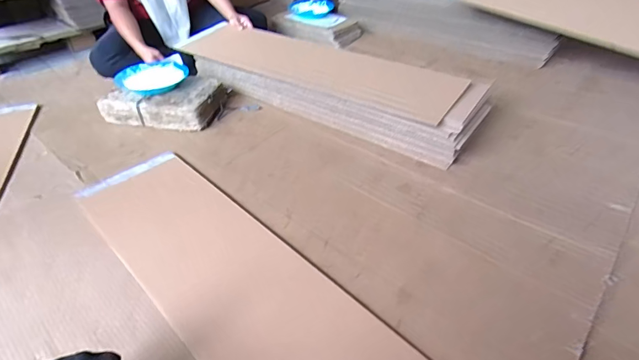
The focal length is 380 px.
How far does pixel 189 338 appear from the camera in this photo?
0.637 meters

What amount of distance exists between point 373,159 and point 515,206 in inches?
13.68

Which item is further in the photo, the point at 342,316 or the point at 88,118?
the point at 88,118

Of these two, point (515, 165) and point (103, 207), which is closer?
point (103, 207)

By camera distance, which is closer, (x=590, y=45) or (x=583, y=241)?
(x=583, y=241)

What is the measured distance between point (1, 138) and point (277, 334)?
0.995 m

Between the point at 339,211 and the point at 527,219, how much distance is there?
40.5 centimetres

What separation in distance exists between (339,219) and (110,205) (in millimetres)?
521

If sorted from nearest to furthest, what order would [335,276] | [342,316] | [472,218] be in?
1. [342,316]
2. [335,276]
3. [472,218]

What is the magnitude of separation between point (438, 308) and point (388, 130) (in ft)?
1.602

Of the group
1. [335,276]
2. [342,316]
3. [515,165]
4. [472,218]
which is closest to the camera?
[342,316]

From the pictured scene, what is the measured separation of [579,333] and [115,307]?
803 mm

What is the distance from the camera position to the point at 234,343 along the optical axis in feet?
2.071

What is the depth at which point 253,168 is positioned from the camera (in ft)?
3.277

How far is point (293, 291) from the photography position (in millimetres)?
699

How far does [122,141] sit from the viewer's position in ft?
3.531

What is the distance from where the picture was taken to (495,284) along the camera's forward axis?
28.14 inches

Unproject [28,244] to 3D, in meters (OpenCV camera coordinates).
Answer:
(-0.599, 0.133, 0.785)

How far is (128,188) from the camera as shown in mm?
911

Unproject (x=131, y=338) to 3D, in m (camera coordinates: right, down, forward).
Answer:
(-0.318, 0.268, 0.646)

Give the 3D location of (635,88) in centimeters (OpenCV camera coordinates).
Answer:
(91.8, -26.5, 110.6)

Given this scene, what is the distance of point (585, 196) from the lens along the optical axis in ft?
2.819

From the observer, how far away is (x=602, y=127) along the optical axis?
108.3 centimetres
